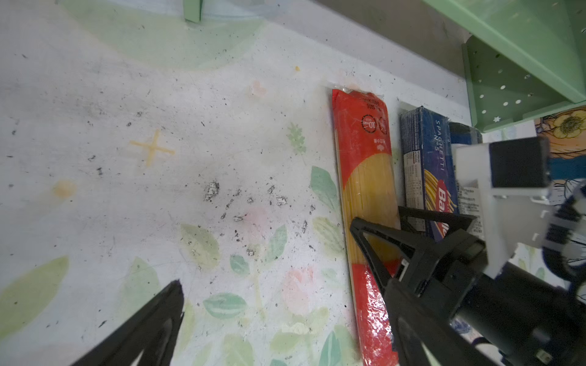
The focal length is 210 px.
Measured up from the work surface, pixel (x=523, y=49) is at 12 cm.
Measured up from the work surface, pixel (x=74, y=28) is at 0 cm.
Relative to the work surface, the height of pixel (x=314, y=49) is 0 cm.
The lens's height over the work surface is 19 cm.
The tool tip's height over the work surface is 10 cm.
